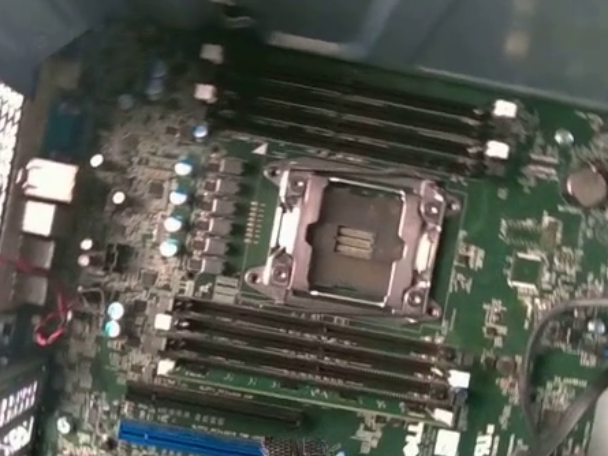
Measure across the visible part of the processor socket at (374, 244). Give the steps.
Actual span ≈ 8.4 cm
Edge pixels: (273, 228), (435, 254)
Span in the image = √((435 - 273)² + (254 - 228)²) = 164 px
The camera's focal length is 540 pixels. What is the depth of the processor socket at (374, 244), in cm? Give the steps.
Distance = focal length × actual span / span in the image = 540 × 8.4 / 164 = 27.7 cm
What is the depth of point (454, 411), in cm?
27.9
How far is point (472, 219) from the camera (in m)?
0.282
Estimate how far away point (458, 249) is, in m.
0.282
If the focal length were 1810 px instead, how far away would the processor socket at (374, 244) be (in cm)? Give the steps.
Distance = focal length × actual span / span in the image = 1810 × 8.4 / 164 = 92.7 cm
